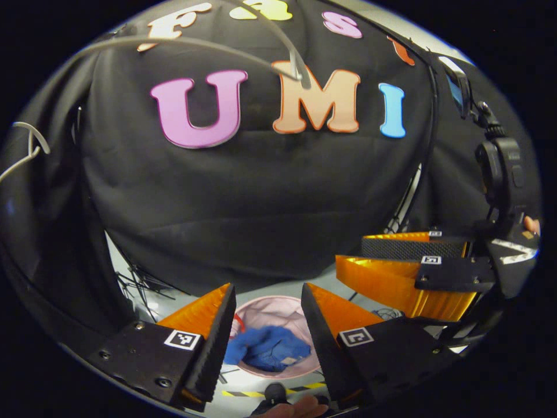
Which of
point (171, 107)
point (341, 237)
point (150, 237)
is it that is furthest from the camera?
point (341, 237)

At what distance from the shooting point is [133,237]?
1.858 ft

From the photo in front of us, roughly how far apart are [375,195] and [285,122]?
1.583ft

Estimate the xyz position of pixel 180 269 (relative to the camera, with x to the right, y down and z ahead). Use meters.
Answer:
(-0.433, 0.308, 0.705)

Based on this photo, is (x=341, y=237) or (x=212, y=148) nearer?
(x=212, y=148)

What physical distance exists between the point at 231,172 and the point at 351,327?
54.8 cm

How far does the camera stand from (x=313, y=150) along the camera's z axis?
22.86 inches

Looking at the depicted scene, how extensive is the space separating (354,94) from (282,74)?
272mm

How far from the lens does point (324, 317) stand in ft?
0.306

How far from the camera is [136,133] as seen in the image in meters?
0.406

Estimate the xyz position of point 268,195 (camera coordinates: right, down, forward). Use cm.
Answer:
(-3.4, -5.0, 62.5)

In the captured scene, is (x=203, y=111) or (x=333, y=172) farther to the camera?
(x=333, y=172)

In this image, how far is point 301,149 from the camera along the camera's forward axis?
56.9 cm

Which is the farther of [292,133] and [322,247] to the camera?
[322,247]

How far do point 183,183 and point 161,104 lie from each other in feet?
0.982

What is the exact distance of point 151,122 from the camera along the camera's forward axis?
406 mm

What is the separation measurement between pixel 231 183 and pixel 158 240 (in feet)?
1.277

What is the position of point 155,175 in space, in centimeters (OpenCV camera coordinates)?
(-38.7, -12.6, 48.8)

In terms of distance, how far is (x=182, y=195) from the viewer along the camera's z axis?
1.777ft

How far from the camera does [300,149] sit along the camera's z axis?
56.8 cm

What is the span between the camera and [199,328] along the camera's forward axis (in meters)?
0.077

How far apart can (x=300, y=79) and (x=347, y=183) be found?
1.511 ft

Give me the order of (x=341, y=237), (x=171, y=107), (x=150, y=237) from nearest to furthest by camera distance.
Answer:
(x=171, y=107), (x=150, y=237), (x=341, y=237)
